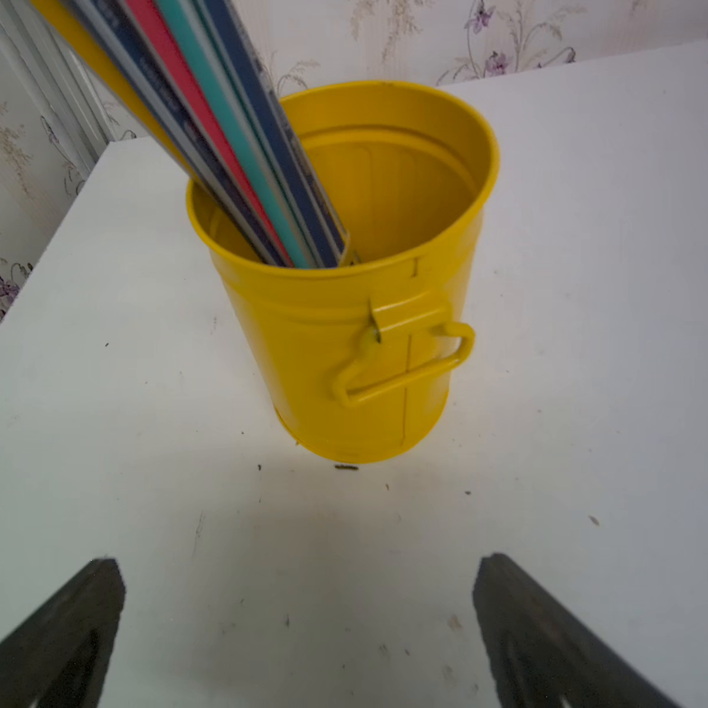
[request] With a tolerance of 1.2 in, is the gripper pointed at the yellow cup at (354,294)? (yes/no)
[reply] no
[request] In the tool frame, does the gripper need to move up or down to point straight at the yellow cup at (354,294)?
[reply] up
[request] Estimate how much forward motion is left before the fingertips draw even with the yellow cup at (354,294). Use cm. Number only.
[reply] 3
